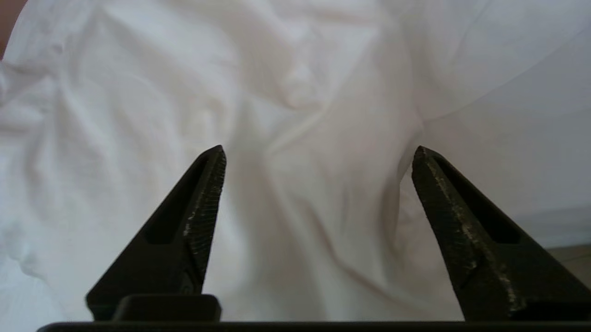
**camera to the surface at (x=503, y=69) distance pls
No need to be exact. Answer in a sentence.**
Seen from the camera, the surface at (x=503, y=69) lies at a depth of 19 cm.

